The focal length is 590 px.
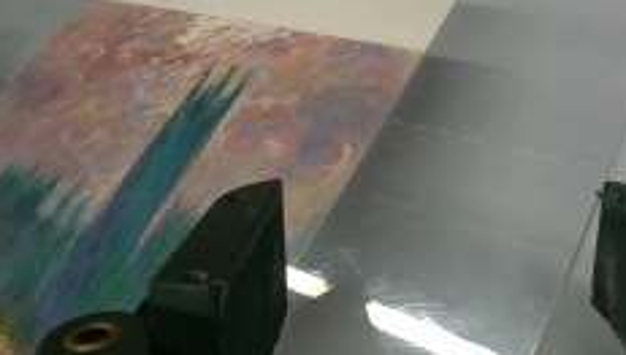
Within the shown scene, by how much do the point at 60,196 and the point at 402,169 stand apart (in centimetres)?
8.5

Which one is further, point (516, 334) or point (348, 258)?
point (348, 258)

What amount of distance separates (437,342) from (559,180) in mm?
48

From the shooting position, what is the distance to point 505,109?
0.485 ft

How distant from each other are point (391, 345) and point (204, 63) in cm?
8.7

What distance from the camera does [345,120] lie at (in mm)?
128

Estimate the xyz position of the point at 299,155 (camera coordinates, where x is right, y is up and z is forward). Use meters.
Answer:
(-0.002, 0.005, 0.127)

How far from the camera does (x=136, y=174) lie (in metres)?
0.146

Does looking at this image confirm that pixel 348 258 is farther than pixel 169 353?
Yes

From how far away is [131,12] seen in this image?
192 mm

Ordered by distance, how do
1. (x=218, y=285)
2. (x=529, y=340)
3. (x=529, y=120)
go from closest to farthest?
1. (x=218, y=285)
2. (x=529, y=340)
3. (x=529, y=120)

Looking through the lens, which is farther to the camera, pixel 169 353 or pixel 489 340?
pixel 489 340

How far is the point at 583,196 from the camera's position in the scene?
0.129 m

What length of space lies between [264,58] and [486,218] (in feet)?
0.224

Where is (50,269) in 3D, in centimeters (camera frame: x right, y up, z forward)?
(-5.8, -2.1, 13.9)

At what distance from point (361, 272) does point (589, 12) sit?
0.090 meters

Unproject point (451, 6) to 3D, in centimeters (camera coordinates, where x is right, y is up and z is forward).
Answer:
(3.3, 4.0, 13.6)

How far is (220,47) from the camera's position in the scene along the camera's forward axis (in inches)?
6.38

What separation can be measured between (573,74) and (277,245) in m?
0.096

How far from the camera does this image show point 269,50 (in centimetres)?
15.3

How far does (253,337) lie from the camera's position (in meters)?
0.079

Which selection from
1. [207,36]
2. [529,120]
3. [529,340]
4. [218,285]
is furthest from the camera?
[207,36]

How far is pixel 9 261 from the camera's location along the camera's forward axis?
147 mm
